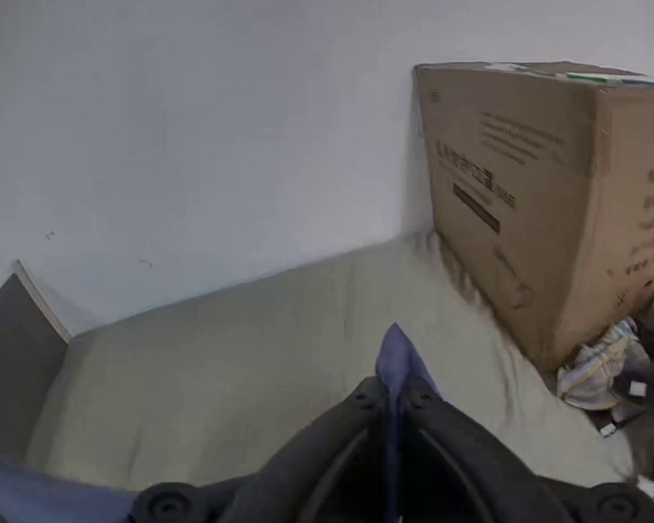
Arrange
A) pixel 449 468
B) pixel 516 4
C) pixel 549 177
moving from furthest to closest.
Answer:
pixel 516 4 > pixel 549 177 > pixel 449 468

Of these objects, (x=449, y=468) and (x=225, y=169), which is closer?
(x=449, y=468)

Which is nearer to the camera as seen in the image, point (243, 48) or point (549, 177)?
point (549, 177)

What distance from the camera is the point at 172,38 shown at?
61.1cm

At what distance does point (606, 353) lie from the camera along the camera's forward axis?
0.38 meters

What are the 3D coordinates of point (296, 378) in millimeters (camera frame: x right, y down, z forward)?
(-72, 250, 656)

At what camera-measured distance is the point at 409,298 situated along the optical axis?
0.76 metres

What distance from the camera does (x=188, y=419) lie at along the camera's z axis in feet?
2.08

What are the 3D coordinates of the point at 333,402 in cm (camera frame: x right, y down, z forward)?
(0.5, 27.3, 58.2)

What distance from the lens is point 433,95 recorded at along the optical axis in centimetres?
65.9

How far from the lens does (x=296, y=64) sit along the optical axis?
2.246 ft

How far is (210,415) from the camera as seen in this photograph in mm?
628

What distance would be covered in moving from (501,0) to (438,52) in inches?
10.22

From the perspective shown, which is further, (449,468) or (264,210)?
(264,210)

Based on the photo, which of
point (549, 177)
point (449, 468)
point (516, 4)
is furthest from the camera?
point (516, 4)

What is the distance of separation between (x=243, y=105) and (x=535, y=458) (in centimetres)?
96.1

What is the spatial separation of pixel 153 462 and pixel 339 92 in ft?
3.19

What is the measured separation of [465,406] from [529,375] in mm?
138

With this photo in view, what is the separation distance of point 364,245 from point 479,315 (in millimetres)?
440

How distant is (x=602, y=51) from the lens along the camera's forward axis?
620 millimetres

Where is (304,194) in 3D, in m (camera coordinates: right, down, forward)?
(-0.066, -0.186, 0.878)

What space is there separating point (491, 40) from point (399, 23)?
27.0 centimetres

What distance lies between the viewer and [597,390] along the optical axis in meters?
0.37
